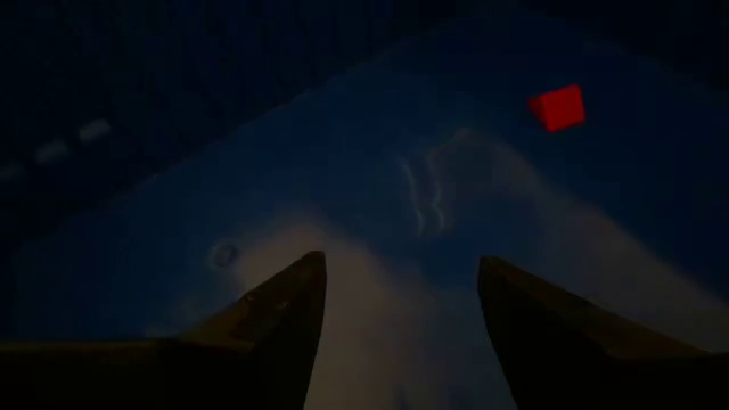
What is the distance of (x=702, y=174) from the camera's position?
24.1 centimetres

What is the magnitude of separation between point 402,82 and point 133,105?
222 millimetres

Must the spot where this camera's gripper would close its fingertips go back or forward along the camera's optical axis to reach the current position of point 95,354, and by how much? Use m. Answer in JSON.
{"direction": "back", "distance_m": 0.074}

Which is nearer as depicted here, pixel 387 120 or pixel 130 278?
pixel 130 278

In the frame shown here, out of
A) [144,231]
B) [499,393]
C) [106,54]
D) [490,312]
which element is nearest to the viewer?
[490,312]

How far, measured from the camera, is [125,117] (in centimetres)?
27.8

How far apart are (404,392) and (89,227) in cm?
28.0

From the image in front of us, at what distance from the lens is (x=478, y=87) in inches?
12.73

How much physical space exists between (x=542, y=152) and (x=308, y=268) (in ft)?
0.786

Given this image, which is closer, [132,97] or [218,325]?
[218,325]

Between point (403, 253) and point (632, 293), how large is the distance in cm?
13.3

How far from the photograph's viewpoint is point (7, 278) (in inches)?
11.14

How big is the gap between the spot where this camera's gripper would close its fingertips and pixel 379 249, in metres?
0.141

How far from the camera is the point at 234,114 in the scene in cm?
32.6

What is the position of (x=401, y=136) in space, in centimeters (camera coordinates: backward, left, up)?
(-30.5, -3.0, 5.9)

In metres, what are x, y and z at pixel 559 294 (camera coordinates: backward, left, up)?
(-0.078, -0.041, -0.019)

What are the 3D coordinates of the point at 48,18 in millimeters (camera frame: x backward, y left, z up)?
(-218, 189, 112)

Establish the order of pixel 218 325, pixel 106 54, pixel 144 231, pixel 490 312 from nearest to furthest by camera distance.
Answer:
pixel 218 325 < pixel 490 312 < pixel 106 54 < pixel 144 231

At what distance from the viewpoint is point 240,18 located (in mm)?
276

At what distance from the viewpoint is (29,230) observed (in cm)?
29.3

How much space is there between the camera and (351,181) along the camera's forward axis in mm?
286

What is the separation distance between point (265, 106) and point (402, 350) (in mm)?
244

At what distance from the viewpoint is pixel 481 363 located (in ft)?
0.656

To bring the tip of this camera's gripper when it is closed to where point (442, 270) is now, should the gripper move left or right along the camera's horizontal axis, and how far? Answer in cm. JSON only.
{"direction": "right", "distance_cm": 3.8}

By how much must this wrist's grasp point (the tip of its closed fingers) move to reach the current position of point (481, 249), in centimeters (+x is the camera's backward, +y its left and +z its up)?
(-12.9, -6.4, -0.9)

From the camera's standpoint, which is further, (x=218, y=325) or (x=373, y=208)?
(x=373, y=208)

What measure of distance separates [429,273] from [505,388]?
0.075m
